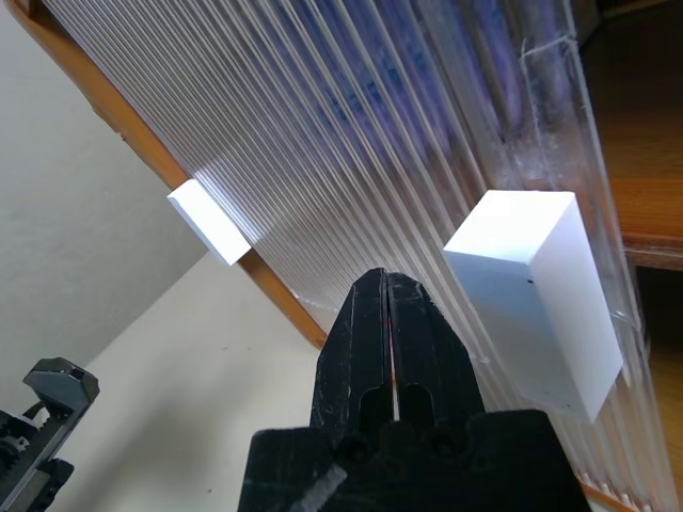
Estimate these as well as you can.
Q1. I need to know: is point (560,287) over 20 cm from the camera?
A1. No

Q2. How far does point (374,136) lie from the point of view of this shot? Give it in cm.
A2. 11.5

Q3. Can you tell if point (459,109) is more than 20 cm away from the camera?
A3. No

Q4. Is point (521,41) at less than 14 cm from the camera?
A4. Yes

